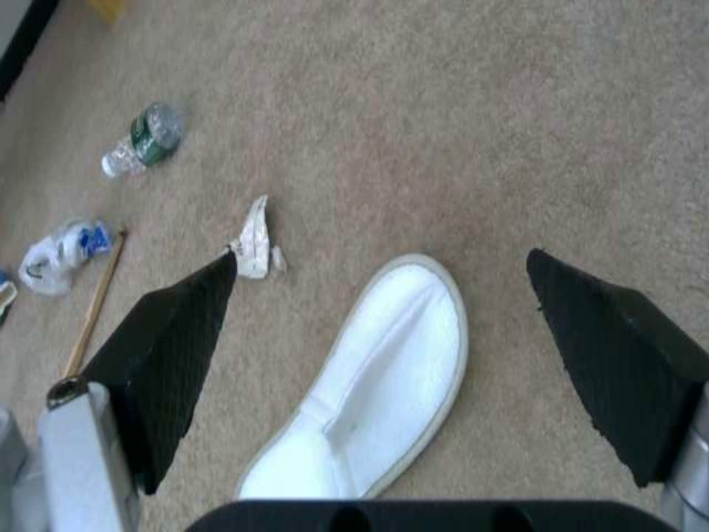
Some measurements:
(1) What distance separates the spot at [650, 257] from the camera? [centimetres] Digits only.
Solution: 25.0
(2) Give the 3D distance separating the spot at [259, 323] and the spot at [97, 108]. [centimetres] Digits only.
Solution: 66.5
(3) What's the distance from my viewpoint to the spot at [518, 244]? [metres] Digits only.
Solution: 0.294
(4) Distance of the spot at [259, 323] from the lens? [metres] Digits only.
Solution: 0.406
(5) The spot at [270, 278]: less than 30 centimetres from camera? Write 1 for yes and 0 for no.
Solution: 0
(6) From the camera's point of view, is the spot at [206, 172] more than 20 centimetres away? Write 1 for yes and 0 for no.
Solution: 1
